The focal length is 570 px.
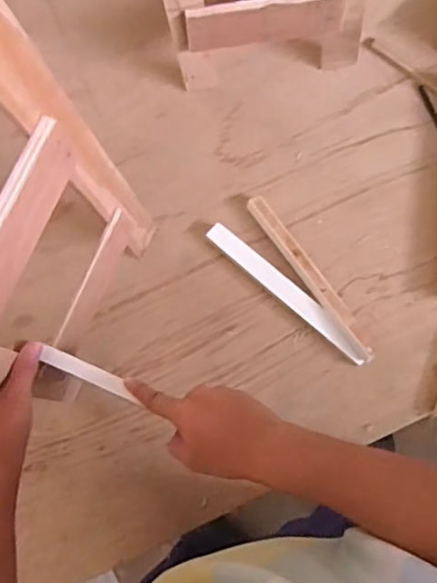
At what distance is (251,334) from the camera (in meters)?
0.704

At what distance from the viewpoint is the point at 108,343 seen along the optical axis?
2.349 ft

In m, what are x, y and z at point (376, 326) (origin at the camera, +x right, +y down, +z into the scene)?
(0.197, 0.044, 0.699)

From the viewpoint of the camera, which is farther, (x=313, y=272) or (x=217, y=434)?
(x=313, y=272)

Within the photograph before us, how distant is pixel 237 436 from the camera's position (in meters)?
0.458

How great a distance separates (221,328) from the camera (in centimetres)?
70.7

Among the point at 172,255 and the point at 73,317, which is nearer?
the point at 73,317

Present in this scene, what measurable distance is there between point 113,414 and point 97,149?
31.5 centimetres

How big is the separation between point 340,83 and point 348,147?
95mm

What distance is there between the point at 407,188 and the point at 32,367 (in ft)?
1.666

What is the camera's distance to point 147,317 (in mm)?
716

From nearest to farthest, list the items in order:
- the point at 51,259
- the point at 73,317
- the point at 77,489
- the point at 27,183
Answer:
the point at 27,183 < the point at 73,317 < the point at 77,489 < the point at 51,259

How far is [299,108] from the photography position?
77.7 centimetres

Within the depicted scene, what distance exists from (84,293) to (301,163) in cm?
34.1

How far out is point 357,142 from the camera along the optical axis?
0.762m

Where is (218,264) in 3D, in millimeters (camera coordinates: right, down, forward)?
(1, -35, 733)

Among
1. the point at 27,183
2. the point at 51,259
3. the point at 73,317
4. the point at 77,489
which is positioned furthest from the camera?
the point at 51,259

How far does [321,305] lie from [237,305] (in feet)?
0.346

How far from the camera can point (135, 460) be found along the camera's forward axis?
684mm

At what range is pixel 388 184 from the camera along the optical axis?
2.437ft

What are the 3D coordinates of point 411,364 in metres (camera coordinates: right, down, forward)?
(0.235, 0.089, 0.684)

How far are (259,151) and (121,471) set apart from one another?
1.458 feet

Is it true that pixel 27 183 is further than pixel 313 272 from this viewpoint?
No
